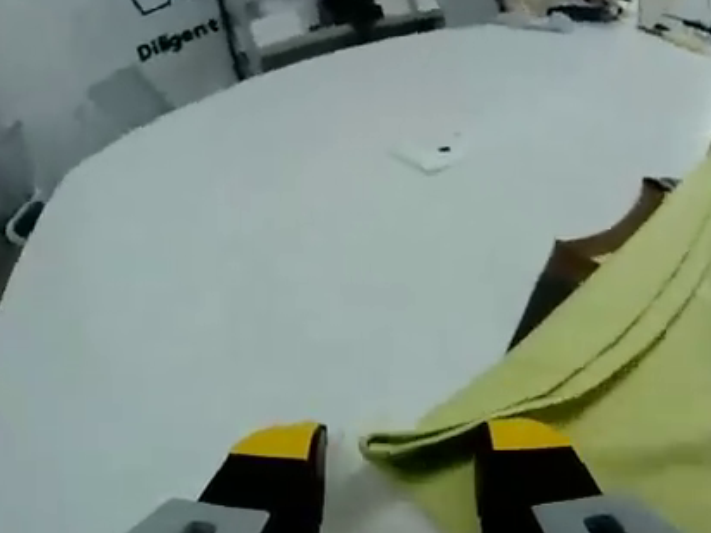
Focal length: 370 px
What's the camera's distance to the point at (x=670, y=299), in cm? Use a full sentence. The camera is separated from the point at (x=670, y=299) by 12.7 cm.
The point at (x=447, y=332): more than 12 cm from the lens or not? Yes.
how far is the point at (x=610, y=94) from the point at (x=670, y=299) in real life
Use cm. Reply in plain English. Straight-line distance, the point at (x=670, y=299) to the point at (x=610, y=94): 36.7 cm.
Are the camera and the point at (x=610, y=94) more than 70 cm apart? No.
